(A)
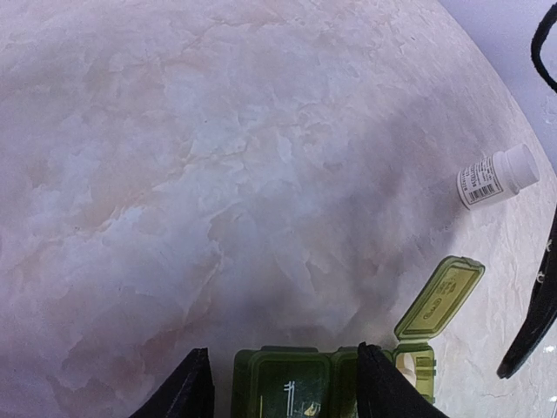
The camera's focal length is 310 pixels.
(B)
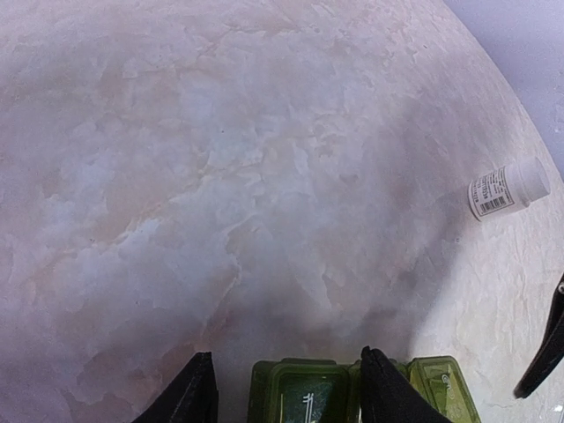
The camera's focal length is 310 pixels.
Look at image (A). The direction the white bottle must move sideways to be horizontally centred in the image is left.
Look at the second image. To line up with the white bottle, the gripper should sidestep right.
